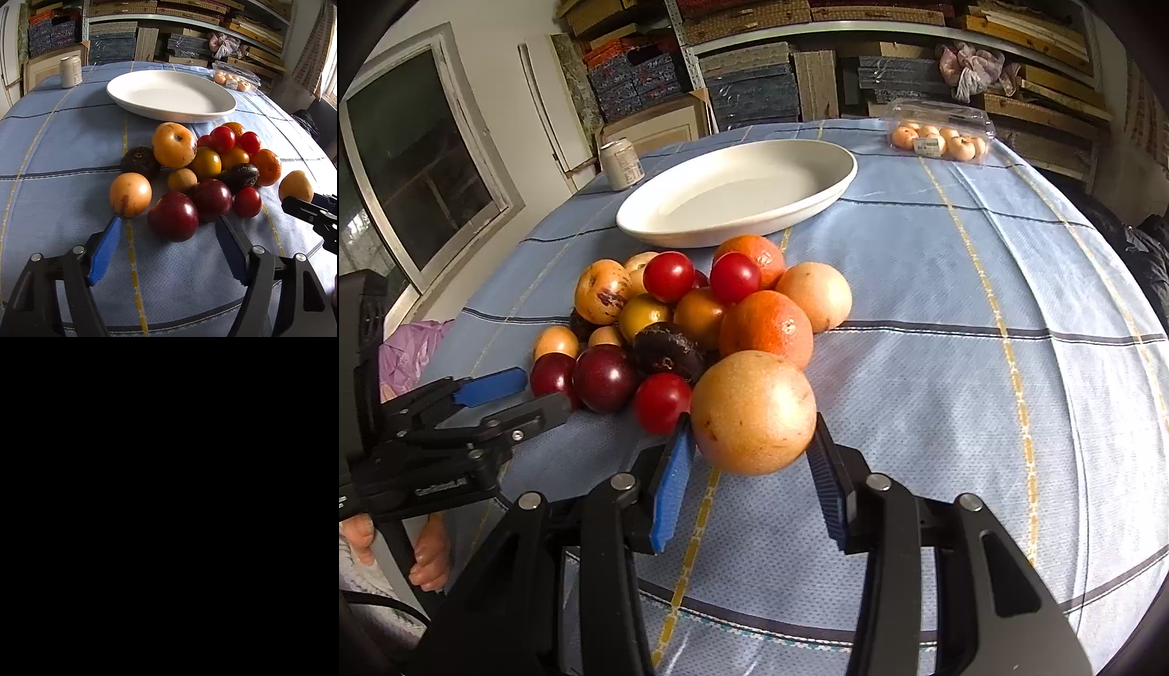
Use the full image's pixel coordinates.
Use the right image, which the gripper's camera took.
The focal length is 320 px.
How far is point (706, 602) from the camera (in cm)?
10.3
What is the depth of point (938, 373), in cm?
14.9
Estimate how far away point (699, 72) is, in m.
1.031
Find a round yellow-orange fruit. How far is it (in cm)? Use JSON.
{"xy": [752, 413], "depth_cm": 9.5}
